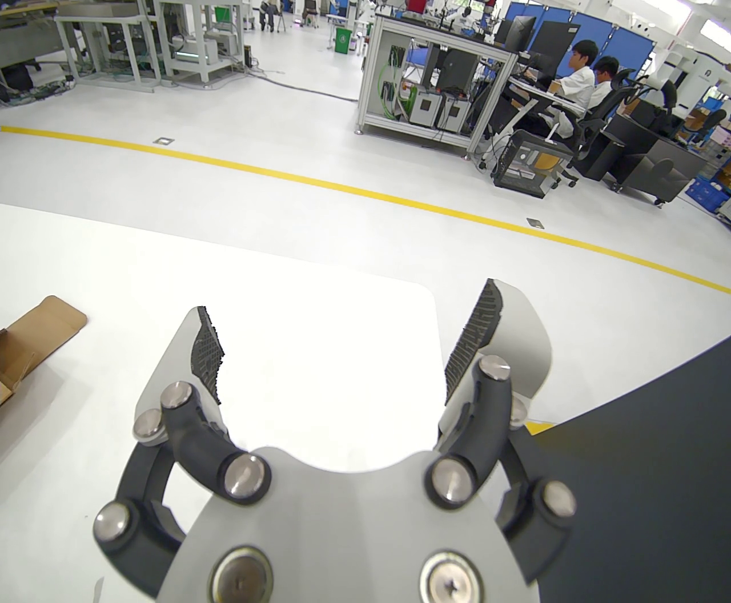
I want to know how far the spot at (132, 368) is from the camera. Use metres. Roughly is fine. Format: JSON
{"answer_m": 0.3}

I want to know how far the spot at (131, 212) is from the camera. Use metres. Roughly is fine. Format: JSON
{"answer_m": 1.5}

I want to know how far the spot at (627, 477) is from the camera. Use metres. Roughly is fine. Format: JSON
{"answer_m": 0.6}

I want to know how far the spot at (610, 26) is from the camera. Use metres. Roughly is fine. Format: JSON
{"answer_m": 4.4}

